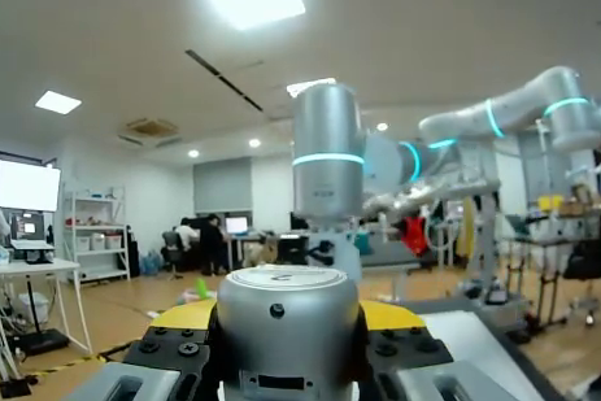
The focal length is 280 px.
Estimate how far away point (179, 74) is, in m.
2.651
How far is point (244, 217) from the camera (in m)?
5.305
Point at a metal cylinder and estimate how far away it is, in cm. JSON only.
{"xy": [329, 161], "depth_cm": 34.0}
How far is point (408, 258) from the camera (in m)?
1.574
